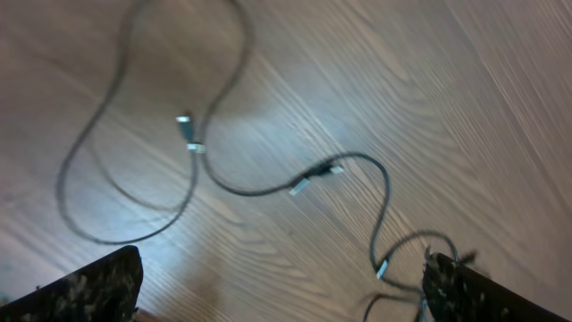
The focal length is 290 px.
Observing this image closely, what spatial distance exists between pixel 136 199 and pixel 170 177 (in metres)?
0.049

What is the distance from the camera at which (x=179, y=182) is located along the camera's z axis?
1.158 feet

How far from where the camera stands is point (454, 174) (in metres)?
0.419

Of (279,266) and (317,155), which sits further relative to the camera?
(279,266)

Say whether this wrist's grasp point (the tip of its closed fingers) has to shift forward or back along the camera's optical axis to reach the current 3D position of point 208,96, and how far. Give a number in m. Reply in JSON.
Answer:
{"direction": "forward", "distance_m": 0.238}

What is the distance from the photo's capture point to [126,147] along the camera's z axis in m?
0.332

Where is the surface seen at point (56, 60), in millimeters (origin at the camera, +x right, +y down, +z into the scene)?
(-239, -105, 298)

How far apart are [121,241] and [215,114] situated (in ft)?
0.650

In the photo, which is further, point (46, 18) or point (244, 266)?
point (244, 266)

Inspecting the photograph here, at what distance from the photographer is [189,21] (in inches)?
12.19

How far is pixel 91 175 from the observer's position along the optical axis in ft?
1.095

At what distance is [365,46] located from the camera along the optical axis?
0.349m

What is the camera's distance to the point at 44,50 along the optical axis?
11.57 inches

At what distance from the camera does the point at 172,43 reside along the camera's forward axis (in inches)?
12.29

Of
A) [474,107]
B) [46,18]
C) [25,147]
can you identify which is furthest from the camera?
[474,107]

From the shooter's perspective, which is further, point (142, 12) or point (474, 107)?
point (474, 107)

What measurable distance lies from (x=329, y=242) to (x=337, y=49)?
25.7cm

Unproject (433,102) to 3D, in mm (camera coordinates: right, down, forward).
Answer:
(193, -78, 383)

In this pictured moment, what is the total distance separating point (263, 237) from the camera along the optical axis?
39.3 centimetres

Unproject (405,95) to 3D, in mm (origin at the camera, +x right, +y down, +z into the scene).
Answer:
(153, -85, 374)

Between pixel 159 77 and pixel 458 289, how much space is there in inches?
13.03

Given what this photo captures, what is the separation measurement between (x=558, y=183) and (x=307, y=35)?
0.463 metres

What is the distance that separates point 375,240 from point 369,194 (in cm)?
7.5

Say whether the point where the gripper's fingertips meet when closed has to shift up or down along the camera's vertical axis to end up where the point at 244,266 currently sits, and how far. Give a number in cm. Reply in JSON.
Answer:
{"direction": "down", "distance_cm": 11.0}

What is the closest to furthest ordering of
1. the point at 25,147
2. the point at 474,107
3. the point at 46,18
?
the point at 46,18, the point at 25,147, the point at 474,107

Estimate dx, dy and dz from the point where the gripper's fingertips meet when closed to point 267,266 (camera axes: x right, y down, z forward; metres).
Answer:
(-0.026, 0.112, 0.310)

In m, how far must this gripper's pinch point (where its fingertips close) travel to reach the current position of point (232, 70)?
0.279
